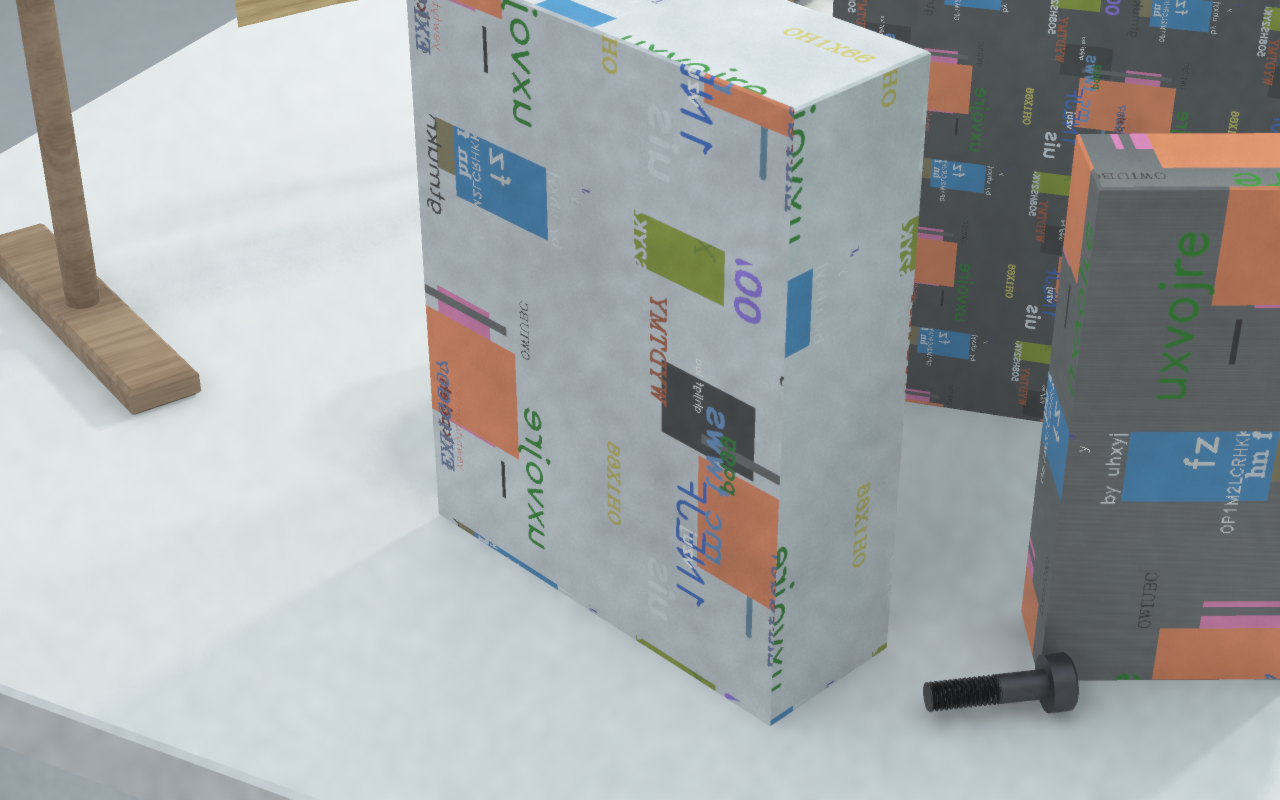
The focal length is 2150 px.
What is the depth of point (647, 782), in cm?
66.8
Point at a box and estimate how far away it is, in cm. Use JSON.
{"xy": [676, 316], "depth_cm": 64.5}
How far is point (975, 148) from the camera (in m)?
0.792
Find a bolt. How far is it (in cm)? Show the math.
Pixel: (1011, 687)
Edges: (923, 697), (1077, 680)
Apparent size = sqrt((1077 - 923)**2 + (697 - 680)**2) = 155 px
True size ~ 5.0 cm
Distance from the camera = focal length * true size / apparent size = 2150 * 5.0 / 155 = 69.4 cm
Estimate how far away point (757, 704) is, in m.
0.689
